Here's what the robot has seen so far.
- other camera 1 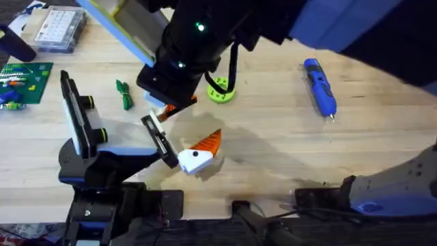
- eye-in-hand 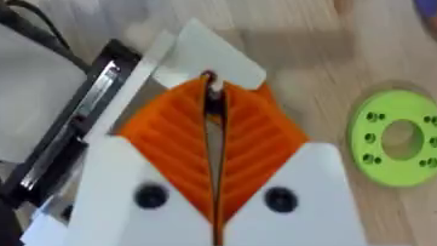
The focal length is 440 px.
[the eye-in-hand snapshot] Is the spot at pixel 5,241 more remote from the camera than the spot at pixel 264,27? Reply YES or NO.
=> YES
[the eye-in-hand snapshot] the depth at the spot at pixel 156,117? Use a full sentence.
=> The estimated depth of the spot at pixel 156,117 from the camera is 14.7 cm.
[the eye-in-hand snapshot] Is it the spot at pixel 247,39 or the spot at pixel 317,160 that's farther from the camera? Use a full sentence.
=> Looking at the spot at pixel 247,39 and the spot at pixel 317,160, the one further back is the spot at pixel 247,39.
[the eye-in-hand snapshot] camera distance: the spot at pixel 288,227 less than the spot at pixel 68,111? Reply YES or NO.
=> YES
